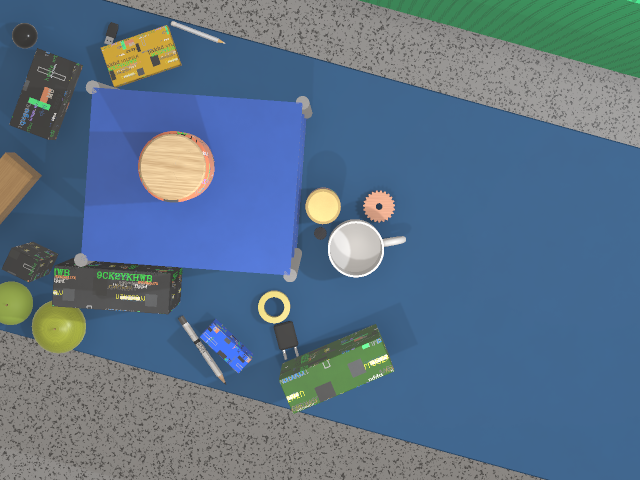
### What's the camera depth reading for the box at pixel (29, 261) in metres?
about 2.59m

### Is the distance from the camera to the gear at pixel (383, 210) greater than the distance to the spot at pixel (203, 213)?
yep

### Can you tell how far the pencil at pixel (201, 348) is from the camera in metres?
about 2.78m

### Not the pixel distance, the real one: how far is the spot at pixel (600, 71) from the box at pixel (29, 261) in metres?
about 1.51m

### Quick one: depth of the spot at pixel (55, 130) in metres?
about 2.74m

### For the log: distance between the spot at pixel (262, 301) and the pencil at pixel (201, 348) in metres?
about 0.12m

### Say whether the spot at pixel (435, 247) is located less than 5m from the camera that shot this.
yep

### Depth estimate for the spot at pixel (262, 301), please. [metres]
about 2.77m

